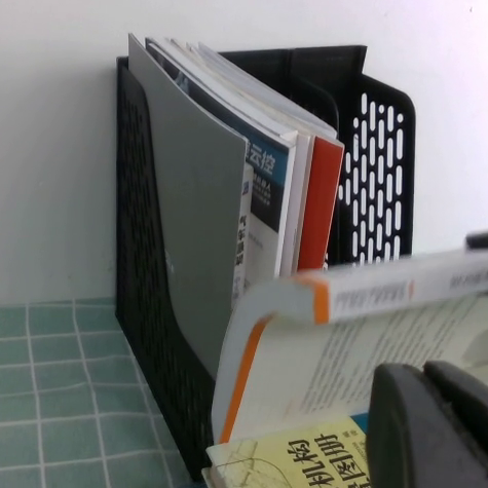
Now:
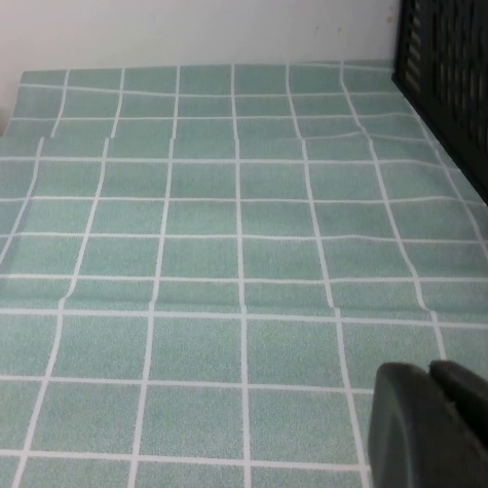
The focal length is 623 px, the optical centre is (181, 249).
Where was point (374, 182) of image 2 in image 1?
[95, 437]
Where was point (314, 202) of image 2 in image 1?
[45, 466]
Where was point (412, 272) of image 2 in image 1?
out of view
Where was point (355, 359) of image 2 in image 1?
out of view
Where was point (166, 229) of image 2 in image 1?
out of view
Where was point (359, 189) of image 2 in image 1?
[82, 447]
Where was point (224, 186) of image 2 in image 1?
out of view
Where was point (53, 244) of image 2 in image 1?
out of view
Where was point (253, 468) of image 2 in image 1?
out of view
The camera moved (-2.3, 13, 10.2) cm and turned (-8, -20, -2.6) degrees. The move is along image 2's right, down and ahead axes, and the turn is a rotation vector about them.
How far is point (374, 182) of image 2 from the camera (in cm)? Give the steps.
Match in image 1: (95, 437)
Lens distortion: small
Without the rotation = (95, 437) rotated by (8, 20, 2.6) degrees = (308, 347)
Parallax in y = 347 − 182 = 165 px
Pixels from centre = 347 − 249 = 98 px
Depth = (focal length × move down − pixels from centre × move ahead) ÷ parallax = (623 × 13 − 98 × 10.2) ÷ 165 = (8099 − 999.6) ÷ 165 = 7099.4 ÷ 165 = 43.0 cm
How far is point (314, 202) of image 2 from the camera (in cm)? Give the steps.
Match in image 1: (45, 466)
Lens distortion: small
Without the rotation = (45, 466) rotated by (8, 20, 2.6) degrees = (259, 368)
Parallax in y = 368 − 202 = 166 px
Pixels from centre = 368 − 249 = 119 px
Depth = (focal length × move down − pixels from centre × move ahead) ÷ parallax = (623 × 13 − 119 × 10.2) ÷ 166 = (8099 − 1213.8) ÷ 166 = 6885.2 ÷ 166 = 41.5 cm
